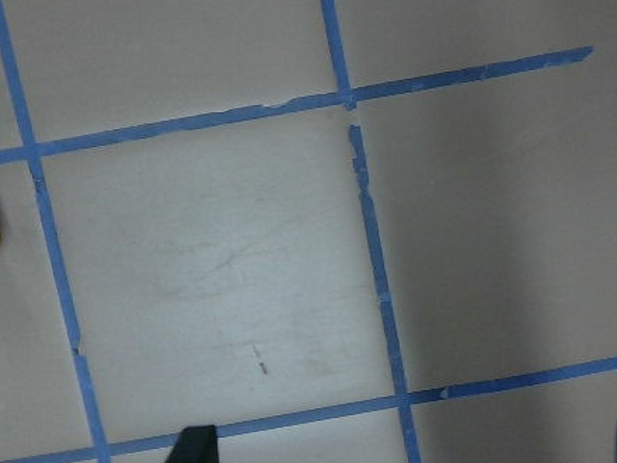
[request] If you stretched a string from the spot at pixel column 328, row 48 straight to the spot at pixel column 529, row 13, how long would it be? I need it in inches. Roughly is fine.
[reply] approximately 6 inches
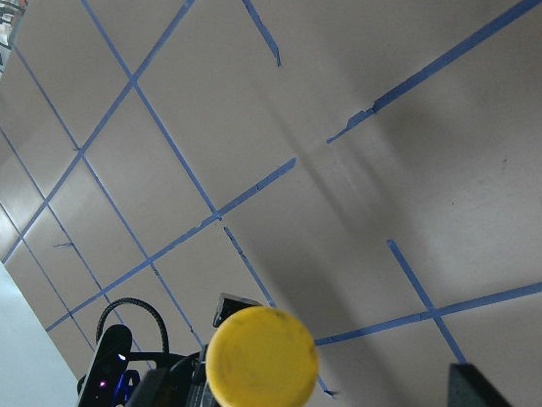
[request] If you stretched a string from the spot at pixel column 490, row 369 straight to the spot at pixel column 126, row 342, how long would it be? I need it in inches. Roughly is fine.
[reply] approximately 16 inches
